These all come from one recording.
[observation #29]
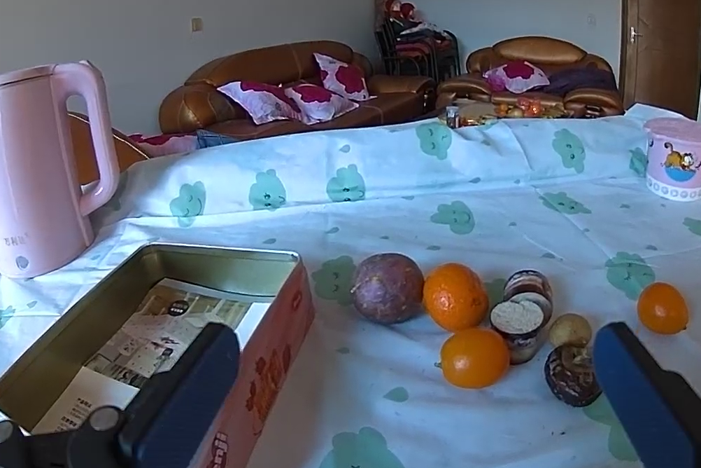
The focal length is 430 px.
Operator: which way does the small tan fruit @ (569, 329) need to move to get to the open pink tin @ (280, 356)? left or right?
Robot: left
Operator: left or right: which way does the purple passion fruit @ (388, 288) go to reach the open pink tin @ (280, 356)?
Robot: left
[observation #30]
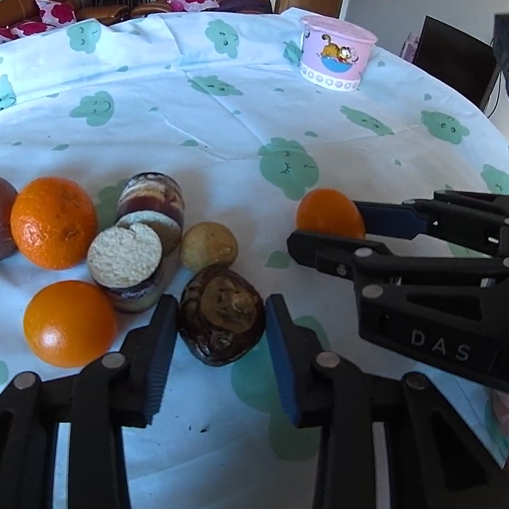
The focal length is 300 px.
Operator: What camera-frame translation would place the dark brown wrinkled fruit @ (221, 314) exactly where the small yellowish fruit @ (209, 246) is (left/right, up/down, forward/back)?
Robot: 0.5 centimetres to the left / 2.4 centimetres up / 2.3 centimetres forward
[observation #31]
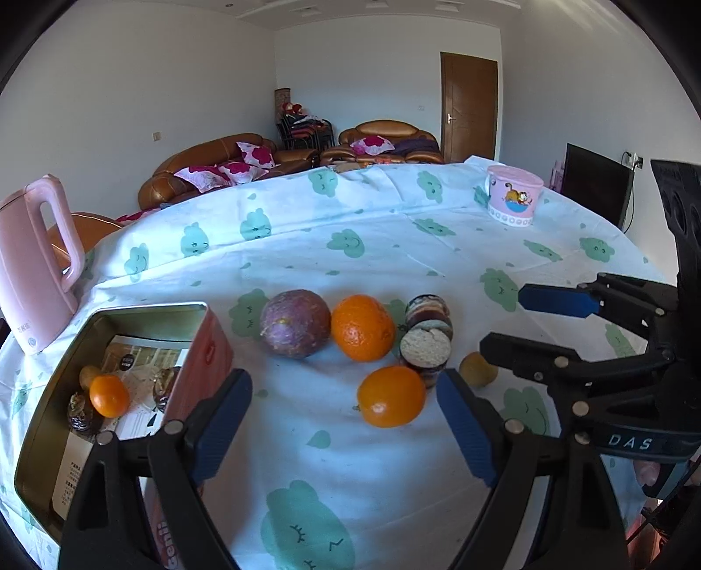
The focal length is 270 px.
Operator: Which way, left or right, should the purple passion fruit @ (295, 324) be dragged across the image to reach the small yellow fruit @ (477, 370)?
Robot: right
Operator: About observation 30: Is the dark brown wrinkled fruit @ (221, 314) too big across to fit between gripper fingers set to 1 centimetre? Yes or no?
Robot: yes
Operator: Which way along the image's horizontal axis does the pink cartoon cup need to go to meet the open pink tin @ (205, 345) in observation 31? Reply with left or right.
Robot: left
